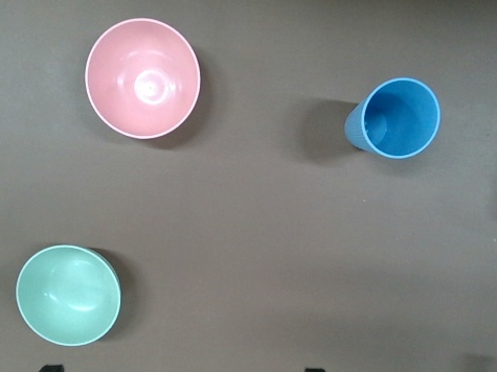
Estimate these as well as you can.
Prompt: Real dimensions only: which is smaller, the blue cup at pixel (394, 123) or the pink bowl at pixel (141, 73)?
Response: The blue cup

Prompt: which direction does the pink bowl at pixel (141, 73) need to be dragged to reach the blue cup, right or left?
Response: Right

